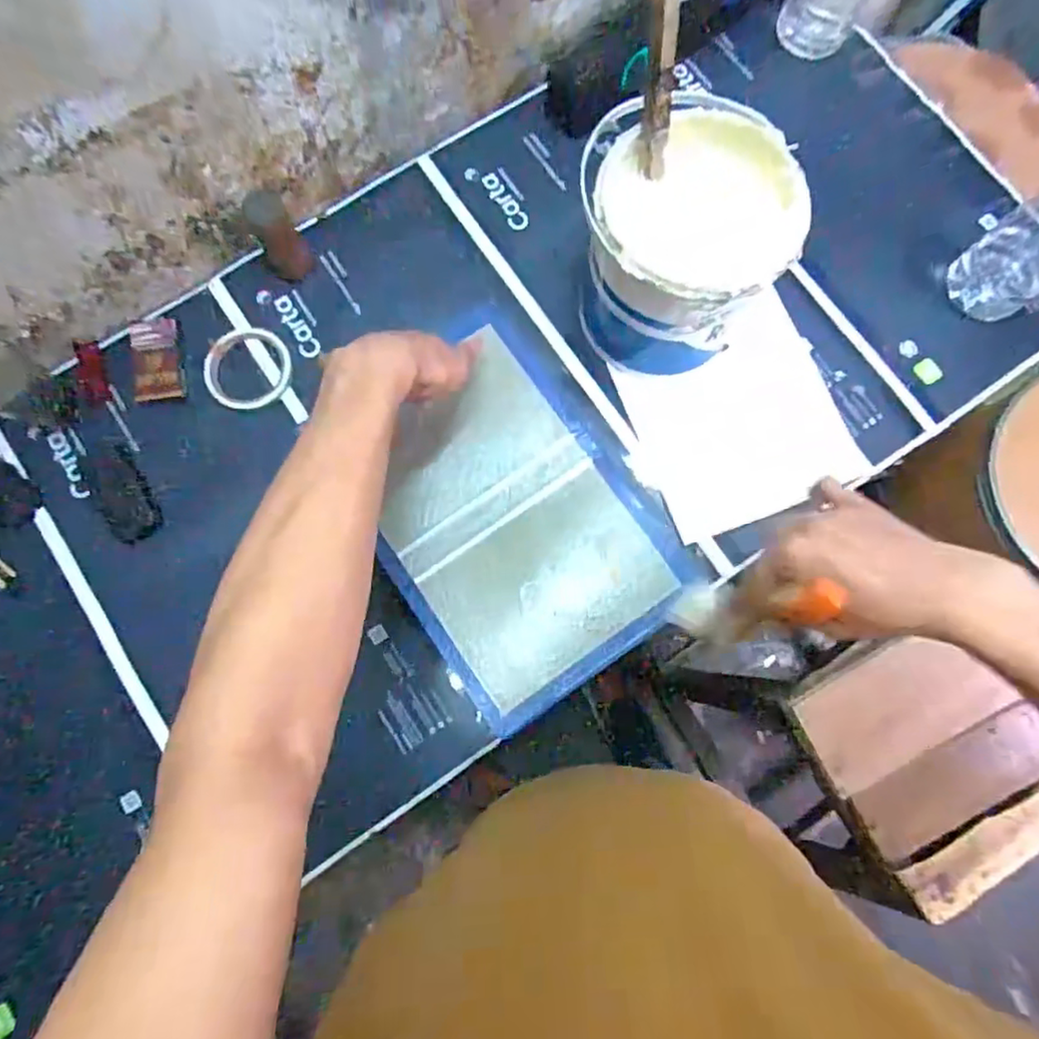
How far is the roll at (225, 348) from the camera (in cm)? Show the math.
Edges: (202, 371), (292, 371)
Physical span: about 10.3 cm
Apparent span = 292 - 202 = 90 px
Focal length: about 650 px
Depth = focal length * physical span / apparent span = 650 * 10.3 / 90 = 74.4 cm
